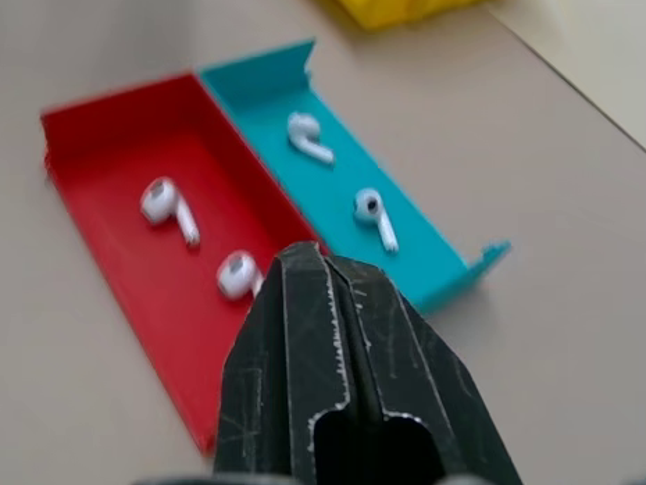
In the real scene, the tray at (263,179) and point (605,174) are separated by 20.9 cm, point to point.
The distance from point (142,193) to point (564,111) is 26.4 cm.
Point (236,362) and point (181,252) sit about 17.4 cm from each other.
